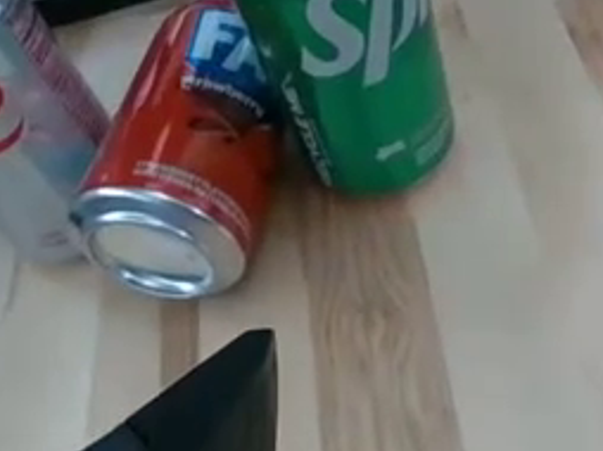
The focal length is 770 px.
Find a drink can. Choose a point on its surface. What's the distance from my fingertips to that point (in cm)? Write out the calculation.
Where the fingertips would meet: at (472, 365), depth ≈ 10.9 cm
Drink can: at (169, 210), depth ≈ 26.2 cm
Ahead = object depth - fingertip depth = 26.2 - 10.9 = 15.3 cm
Right of the fingertips ≈ -8.8 cm
Down from the fingertips ≈ -2.7 cm
Distance = sqrt(ahead^2 + right^2 + down^2) = sqrt(15.3^2 + (-8.8)^2 + (-2.7)^2) = 17.9 cm
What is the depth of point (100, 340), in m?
0.306
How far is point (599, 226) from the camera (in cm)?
28.7
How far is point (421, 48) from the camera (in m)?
0.268
